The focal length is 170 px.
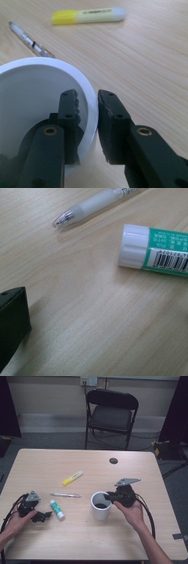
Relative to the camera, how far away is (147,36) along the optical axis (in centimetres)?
26.6

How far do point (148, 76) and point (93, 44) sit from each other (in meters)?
0.093

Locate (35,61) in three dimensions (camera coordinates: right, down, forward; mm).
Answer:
(-40, -22, 111)

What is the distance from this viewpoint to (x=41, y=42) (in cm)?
26.5

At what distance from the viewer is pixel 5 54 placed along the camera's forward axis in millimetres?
254

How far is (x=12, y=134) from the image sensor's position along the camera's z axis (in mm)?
142

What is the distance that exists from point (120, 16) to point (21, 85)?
214 millimetres

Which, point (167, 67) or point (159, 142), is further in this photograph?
point (167, 67)

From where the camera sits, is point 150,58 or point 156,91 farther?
point 150,58

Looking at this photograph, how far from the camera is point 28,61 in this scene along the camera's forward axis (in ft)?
0.365

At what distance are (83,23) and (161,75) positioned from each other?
15.3 centimetres

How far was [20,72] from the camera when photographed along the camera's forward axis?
4.51 inches

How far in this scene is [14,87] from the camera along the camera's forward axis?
12.2 centimetres

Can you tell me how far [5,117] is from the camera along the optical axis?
0.420ft

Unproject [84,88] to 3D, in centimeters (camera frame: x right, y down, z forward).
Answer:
(-0.5, -0.3, 9.8)

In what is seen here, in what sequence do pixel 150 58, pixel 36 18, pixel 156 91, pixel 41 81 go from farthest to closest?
pixel 36 18 → pixel 150 58 → pixel 156 91 → pixel 41 81

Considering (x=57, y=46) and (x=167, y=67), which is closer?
(x=167, y=67)

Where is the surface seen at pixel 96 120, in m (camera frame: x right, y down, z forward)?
(0.001, 0.013, 0.088)

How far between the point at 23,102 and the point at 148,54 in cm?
18.2

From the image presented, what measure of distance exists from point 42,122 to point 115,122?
10.9 cm

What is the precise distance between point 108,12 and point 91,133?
246 mm

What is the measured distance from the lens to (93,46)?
0.257 m

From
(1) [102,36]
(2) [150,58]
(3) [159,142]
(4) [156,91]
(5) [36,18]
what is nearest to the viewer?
(3) [159,142]
